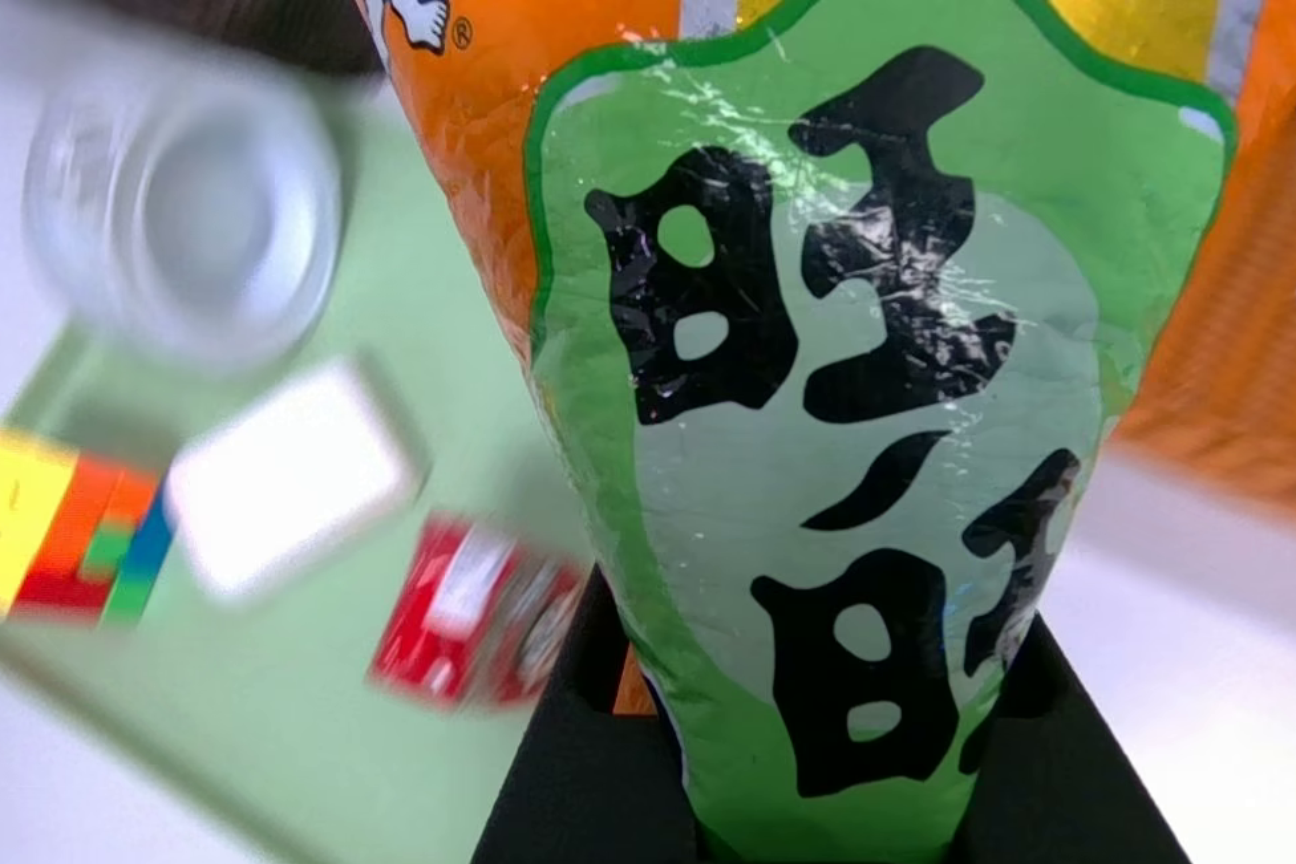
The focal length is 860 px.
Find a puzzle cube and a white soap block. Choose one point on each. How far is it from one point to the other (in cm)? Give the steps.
Puzzle cube: at (36, 535), depth ≈ 29.1 cm
White soap block: at (302, 473), depth ≈ 31.2 cm
Gap across the image ≈ 8.5 cm
Depth gap = 31.2 - 29.1 = 2.1 cm
Total distance = sqrt(gap across the image^2 + depth gap^2) = sqrt(8.5^2 + 2.1^2) = 8.8 cm
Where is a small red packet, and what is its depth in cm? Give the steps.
Location: (478, 625)
Edges: (448, 705), (511, 537)
Size in pixels = sqrt((511 - 448)^2 + (705 - 537)^2) = 179 px
Real size ≈ 4.9 cm
Distance from the camera = focal length * real size / size in pixels = 860 * 4.9 / 179 = 23.5 cm
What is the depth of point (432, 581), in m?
0.228
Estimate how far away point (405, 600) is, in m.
0.231
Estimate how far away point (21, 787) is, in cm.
33.2
